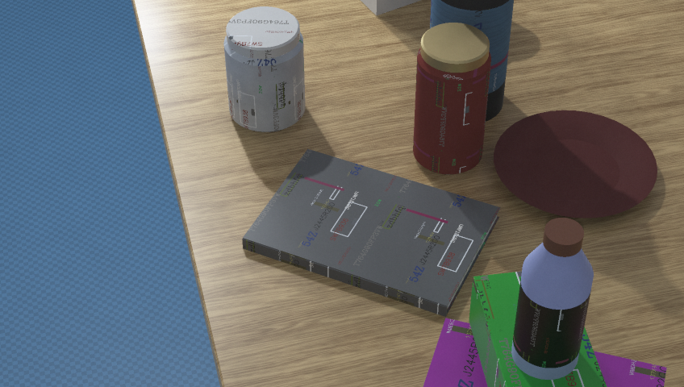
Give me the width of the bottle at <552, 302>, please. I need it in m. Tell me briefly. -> Somewhere near 0.05 m.
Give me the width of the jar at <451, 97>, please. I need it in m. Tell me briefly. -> Somewhere near 0.07 m.
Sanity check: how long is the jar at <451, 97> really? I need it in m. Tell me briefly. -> I'd guess 0.16 m.
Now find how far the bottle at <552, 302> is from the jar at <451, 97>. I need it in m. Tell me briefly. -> Roughly 0.36 m in a straight line.
